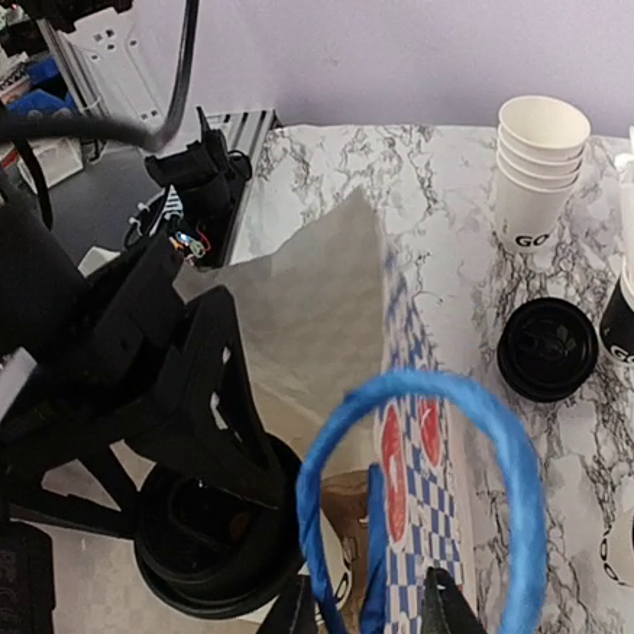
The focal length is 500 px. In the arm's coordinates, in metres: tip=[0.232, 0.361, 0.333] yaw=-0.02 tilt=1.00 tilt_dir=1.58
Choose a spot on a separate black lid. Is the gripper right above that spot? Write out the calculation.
Separate black lid: pixel (549, 348)
Where the gripper would land: (384, 612)
Offset right in the picture ≈ 0.159 m
Offset up in the picture ≈ 0.220 m
Picture right, in the arm's axes = (cos(yaw), sin(yaw)) = (cos(-0.02), sin(-0.02)) = (1.000, -0.020)
Picture up, in the arm's axes = (-sin(yaw), cos(yaw)) = (0.020, 1.000)
Move = offset right × picture right + offset up × picture up = 0.159 × (1.000, -0.020) + 0.220 × (0.020, 1.000) = (0.163, 0.217) m
Goal = tip + move = (0.232, 0.361) + (0.163, 0.217) = (0.395, 0.578) m
Length of the move = √(0.163² + 0.217²) = 0.271 m
Lined up (within 0.02 m)? 0.271 ≥ 0.02, so no
